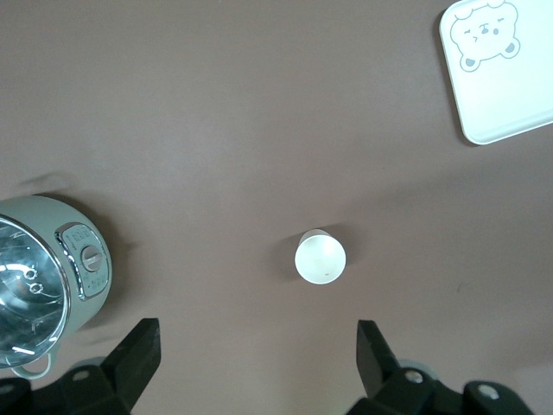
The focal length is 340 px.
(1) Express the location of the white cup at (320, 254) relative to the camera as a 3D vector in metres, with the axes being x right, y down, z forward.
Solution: (0.062, 0.066, 0.513)
